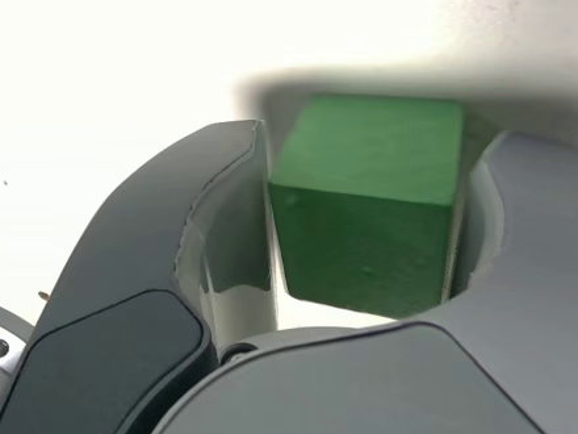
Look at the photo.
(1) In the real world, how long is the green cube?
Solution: roughly 5.3 cm
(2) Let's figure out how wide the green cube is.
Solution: roughly 3.7 cm
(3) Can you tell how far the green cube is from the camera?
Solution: roughly 10.6 cm
